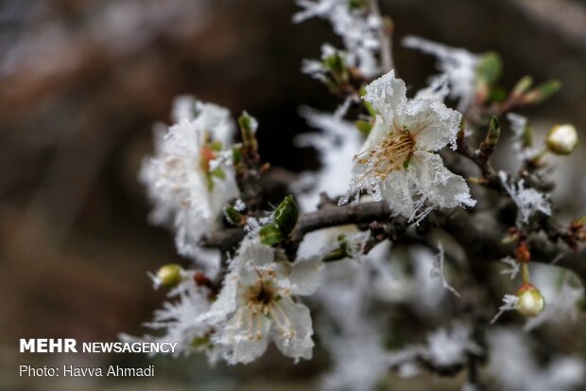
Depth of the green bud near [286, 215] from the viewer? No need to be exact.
168 millimetres
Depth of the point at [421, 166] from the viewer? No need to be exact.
165 millimetres
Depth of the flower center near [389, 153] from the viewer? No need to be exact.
166 millimetres
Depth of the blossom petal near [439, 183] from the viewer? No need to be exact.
159 millimetres
